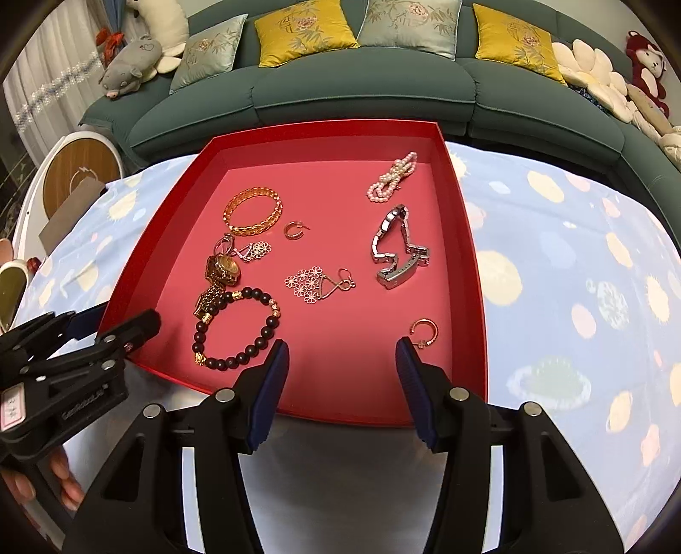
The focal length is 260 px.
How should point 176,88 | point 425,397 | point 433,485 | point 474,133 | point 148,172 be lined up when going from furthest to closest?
point 176,88
point 474,133
point 148,172
point 433,485
point 425,397

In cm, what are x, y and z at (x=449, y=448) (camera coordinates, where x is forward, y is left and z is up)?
(5.9, -3.1, -5.0)

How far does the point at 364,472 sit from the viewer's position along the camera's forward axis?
0.367 ft

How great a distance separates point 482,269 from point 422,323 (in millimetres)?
65

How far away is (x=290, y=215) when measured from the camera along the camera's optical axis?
22.5 centimetres

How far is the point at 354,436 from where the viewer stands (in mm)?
124

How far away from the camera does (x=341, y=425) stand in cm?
12.9

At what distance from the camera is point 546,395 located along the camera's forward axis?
0.12 meters

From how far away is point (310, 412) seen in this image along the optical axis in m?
0.13

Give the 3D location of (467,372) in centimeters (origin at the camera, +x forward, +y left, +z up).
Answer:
(11.5, -6.4, -4.8)

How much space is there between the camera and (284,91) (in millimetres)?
653

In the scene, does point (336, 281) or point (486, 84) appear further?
point (486, 84)

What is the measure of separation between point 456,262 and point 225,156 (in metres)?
0.27

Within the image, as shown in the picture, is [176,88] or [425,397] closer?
[425,397]

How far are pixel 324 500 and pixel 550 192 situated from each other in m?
0.35

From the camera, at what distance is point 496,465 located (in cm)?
10.0

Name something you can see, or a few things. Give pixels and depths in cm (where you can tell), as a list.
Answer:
- green sofa [362,85]: 61.1 cm
- gold bangle [256,213]
- dark bead bracelet [264,337]
- red tray [469,257]: 12.9 cm
- pearl strand [394,177]
- gold watch [224,271]: 18.5 cm

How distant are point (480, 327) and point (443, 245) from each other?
0.10 meters
